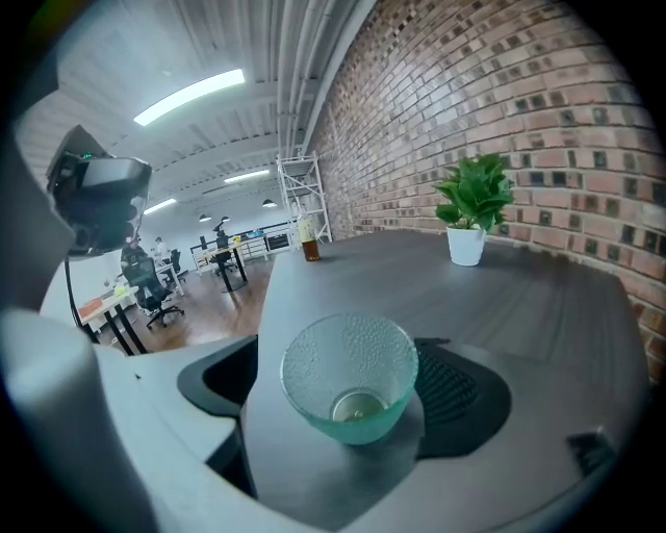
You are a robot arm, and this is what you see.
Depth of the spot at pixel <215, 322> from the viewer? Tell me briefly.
The spot at pixel <215, 322> is at a depth of 1.624 meters.
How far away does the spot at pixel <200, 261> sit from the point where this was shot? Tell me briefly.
The range from the camera to the spot at pixel <200, 261> is 4.258 meters.
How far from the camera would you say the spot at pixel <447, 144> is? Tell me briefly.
The spot at pixel <447, 144> has a depth from the camera of 0.485 meters.
